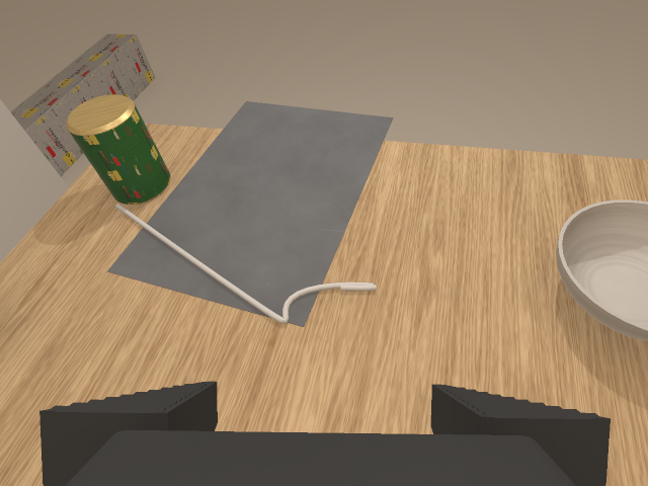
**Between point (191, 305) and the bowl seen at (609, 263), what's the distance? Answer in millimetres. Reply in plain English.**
395 millimeters

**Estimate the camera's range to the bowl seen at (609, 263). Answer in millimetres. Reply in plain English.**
Around 382 millimeters.

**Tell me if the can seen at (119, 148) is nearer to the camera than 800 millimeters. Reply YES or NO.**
YES

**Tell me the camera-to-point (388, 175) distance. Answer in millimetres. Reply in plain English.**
497 millimeters, roughly.

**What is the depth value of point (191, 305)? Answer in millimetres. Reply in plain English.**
It's roughly 408 millimeters from the lens.

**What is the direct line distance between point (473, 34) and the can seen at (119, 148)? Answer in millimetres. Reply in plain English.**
About 2036 millimeters apart.

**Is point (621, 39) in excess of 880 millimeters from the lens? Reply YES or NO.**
YES

